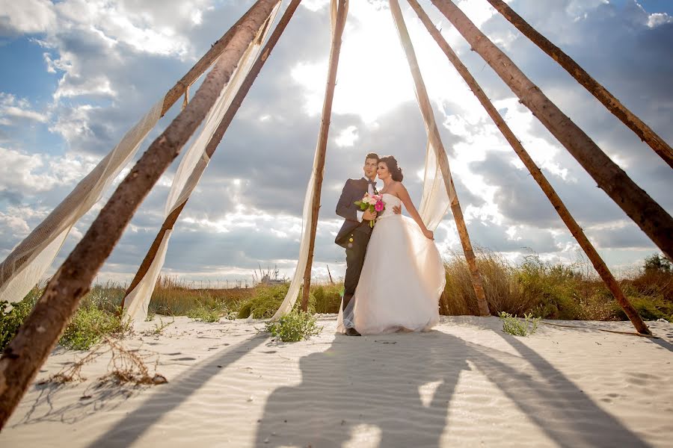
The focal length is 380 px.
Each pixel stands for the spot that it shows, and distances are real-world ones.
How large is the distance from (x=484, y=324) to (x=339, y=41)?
5.14 meters

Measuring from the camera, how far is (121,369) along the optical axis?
2775 mm

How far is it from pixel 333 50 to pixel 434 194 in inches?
115

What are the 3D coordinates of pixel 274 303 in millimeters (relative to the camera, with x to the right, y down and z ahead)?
(-1329, 1695, 8008)

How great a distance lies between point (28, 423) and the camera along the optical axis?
6.68 ft

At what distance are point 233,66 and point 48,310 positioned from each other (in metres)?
2.01

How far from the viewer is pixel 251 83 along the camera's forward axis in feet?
17.0

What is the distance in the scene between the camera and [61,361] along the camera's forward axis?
332cm

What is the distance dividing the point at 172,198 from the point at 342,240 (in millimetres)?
2469

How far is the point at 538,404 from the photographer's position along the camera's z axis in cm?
239

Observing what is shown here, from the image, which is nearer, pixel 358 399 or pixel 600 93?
pixel 358 399

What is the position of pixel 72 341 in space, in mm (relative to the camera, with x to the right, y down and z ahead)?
(-2785, 1244, 3975)

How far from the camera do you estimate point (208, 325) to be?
6.53 metres

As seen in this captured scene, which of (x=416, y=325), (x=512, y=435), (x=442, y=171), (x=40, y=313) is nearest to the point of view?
(x=40, y=313)

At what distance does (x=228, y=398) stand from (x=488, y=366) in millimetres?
2172

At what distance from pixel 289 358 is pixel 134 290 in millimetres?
2361

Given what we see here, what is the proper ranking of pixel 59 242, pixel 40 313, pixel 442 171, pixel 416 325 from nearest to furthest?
pixel 40 313 → pixel 59 242 → pixel 416 325 → pixel 442 171

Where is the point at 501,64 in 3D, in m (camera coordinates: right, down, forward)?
(1.28, -1.24, 2.91)

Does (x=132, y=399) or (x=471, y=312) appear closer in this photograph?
(x=132, y=399)

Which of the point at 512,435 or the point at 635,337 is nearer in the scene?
the point at 512,435

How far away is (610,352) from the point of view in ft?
12.8

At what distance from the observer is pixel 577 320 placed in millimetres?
6781

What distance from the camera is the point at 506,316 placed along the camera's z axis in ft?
21.1
